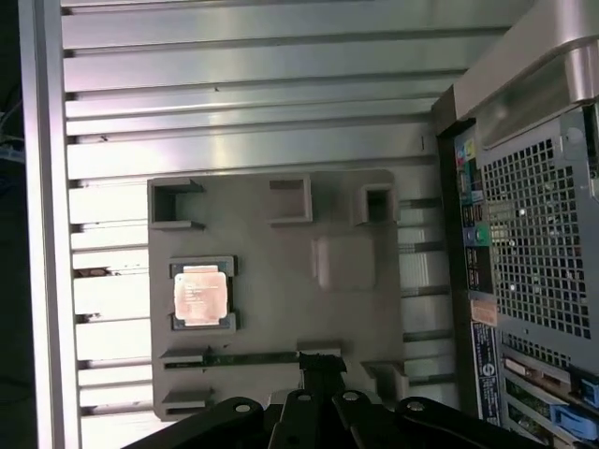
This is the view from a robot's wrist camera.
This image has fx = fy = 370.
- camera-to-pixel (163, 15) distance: 33.7 cm
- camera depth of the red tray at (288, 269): Not in the image
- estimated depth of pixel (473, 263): 30.6 cm
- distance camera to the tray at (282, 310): 32.1 cm
